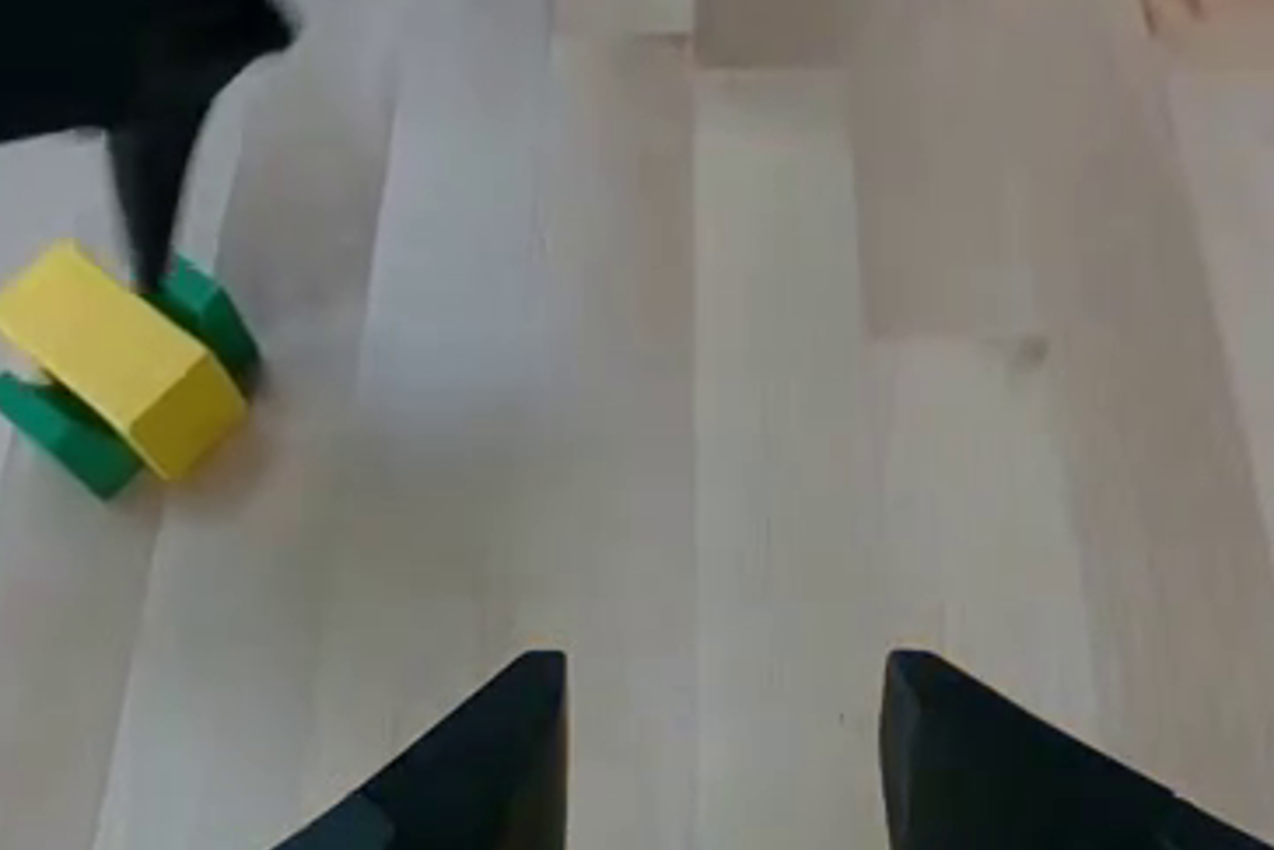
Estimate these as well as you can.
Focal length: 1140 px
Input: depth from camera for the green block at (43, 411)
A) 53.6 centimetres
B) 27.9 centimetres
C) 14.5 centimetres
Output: B)
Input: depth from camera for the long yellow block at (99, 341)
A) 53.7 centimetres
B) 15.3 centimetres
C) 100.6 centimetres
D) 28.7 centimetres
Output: D)
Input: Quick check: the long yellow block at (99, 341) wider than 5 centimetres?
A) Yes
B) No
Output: B)
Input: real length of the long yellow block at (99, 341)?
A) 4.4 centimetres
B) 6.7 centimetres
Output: B)
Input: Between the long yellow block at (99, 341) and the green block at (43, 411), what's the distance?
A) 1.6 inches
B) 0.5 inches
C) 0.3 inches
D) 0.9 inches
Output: D)
